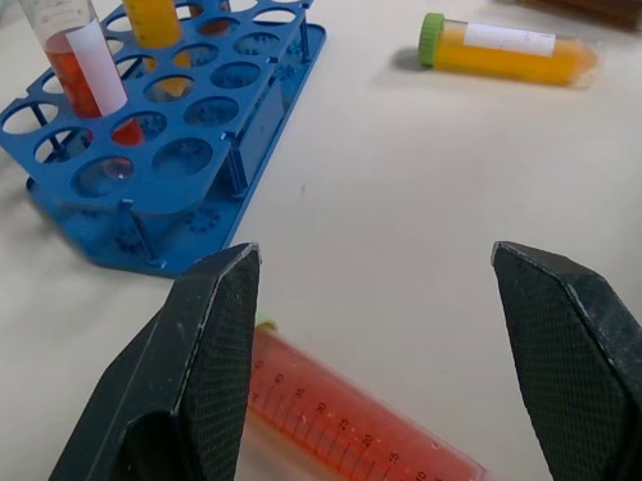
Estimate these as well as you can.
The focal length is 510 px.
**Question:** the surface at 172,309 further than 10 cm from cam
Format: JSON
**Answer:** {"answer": false}

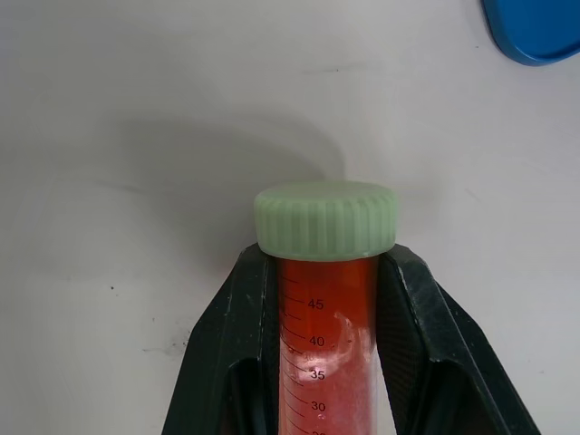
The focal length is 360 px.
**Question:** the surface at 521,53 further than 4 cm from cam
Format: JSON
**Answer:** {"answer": true}

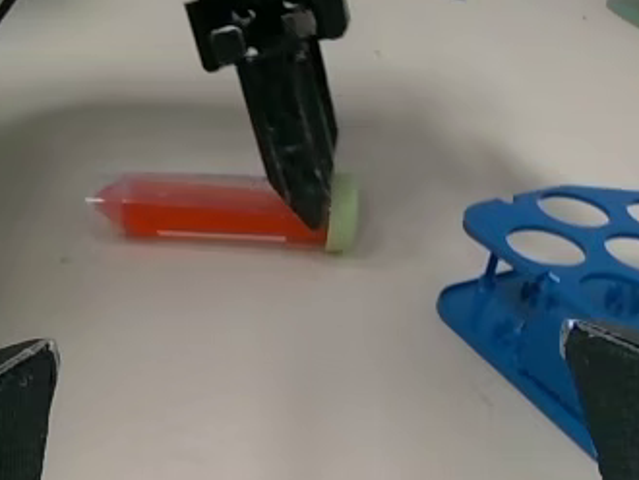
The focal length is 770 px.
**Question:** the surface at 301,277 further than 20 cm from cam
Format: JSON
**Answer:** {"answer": true}

